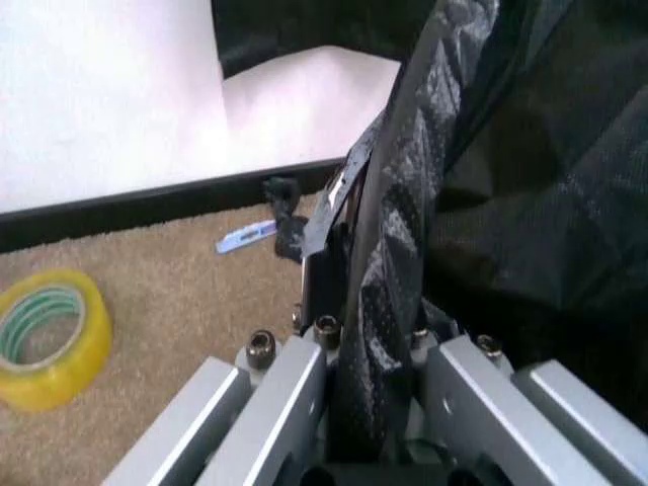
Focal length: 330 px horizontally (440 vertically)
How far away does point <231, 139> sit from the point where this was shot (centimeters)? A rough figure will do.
49 centimeters
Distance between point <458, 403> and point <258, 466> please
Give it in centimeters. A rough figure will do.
5 centimeters
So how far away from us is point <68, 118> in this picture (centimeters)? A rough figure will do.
39 centimeters
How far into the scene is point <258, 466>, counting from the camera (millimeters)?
61 millimeters
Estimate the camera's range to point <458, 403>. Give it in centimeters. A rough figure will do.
8 centimeters
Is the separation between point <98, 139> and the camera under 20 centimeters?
No
